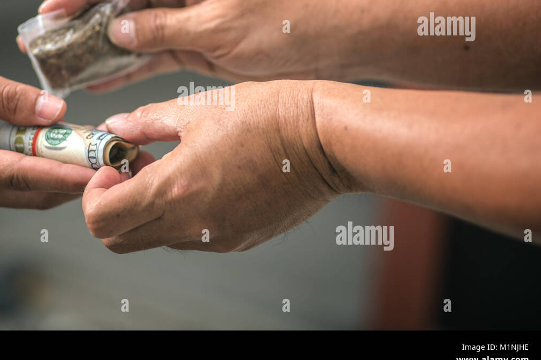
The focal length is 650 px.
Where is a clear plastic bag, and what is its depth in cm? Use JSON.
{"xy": [77, 48], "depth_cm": 33.5}
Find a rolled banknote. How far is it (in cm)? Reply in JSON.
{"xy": [69, 144], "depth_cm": 28.8}
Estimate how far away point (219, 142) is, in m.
0.254
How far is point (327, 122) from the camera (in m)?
0.242
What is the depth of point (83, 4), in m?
0.344
